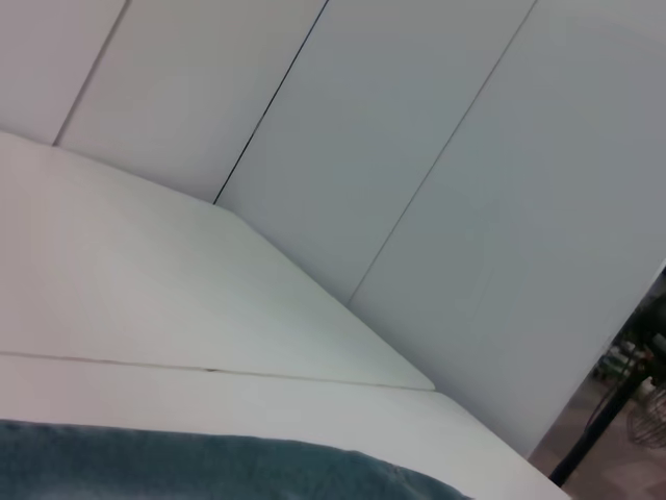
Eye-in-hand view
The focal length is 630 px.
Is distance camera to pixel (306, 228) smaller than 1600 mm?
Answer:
yes
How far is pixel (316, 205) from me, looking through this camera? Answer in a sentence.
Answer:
Relative to the camera, pixel (316, 205) sits at a depth of 1184 mm.
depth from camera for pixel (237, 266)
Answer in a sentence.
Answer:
Pixel (237, 266) lies at roughly 951 mm from the camera.
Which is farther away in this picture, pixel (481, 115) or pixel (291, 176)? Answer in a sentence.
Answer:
Comparing pixel (291, 176) and pixel (481, 115), the more distant object is pixel (291, 176).
